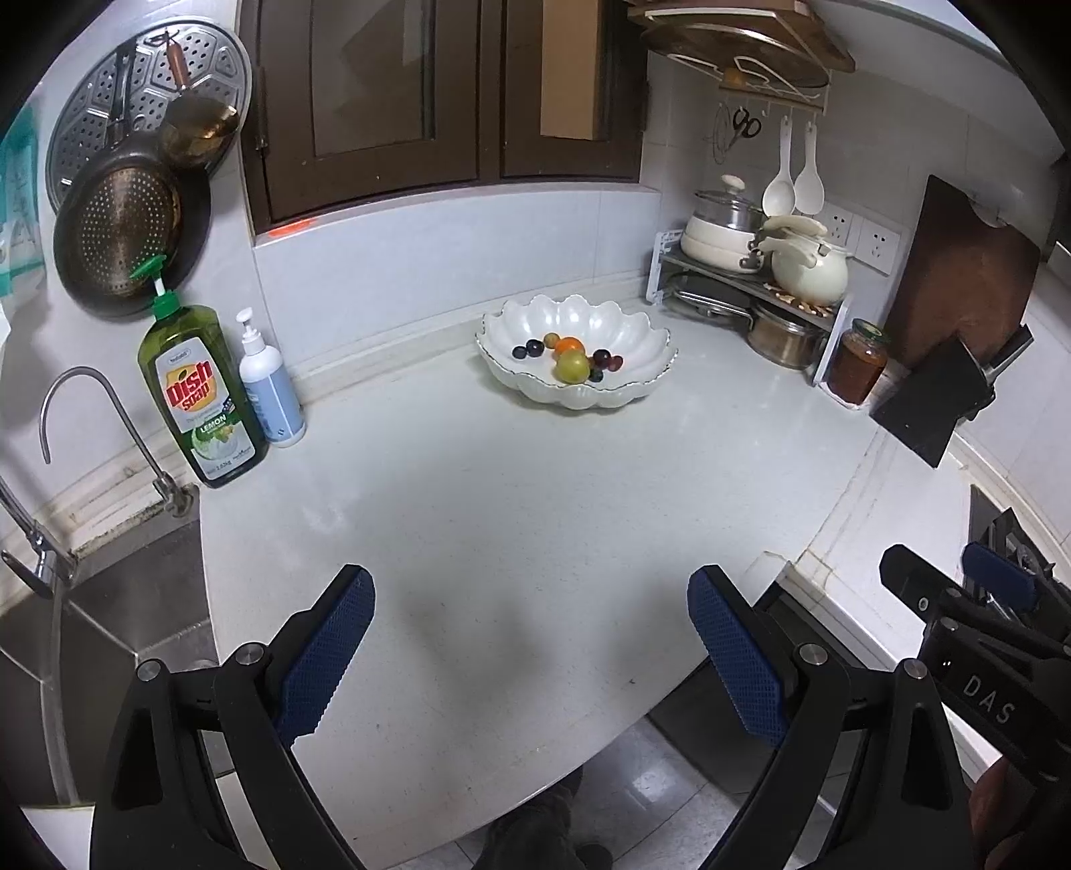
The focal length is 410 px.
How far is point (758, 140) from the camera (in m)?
0.528
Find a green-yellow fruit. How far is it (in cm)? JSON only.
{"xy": [570, 369], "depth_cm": 54.6}
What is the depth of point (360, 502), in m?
0.418
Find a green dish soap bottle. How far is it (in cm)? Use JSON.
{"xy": [184, 357], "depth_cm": 31.4}
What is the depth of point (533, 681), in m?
0.291
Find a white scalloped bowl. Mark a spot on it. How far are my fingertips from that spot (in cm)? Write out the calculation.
Where the fingertips would meet: at (530, 562), depth ≈ 13.1 cm
White scalloped bowl: at (630, 336), depth ≈ 63.5 cm
Forward = object depth - fingertip depth = 63.5 - 13.1 = 50.4 cm
Right of the fingertips ≈ 16.1 cm
Down from the fingertips ≈ -22.6 cm
Distance = √(forward² + right² + down²) = √(50.4² + 16.1² + (-22.6)²) = 57.5 cm
